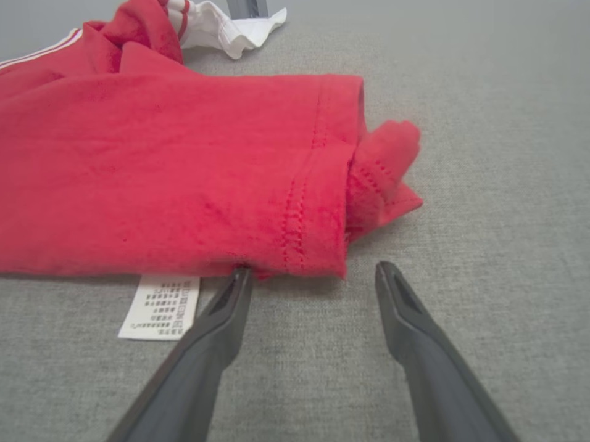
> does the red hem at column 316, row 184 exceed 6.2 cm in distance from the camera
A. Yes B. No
A
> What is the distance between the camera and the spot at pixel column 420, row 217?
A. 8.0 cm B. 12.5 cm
B
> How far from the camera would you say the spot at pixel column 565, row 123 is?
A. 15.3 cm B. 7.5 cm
A
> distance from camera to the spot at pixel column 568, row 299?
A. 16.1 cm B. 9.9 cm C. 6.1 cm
B
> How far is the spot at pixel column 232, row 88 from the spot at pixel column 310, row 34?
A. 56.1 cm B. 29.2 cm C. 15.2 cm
C
